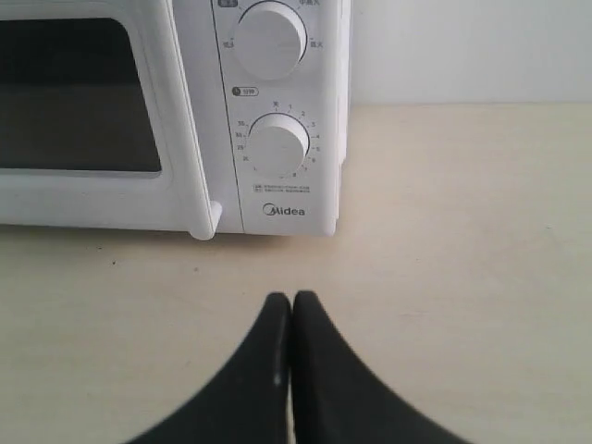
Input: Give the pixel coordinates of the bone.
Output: Not in this picture
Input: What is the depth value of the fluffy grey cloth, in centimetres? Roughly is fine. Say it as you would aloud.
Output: Not in view
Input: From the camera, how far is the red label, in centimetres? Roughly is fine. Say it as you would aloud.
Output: No red label in this image
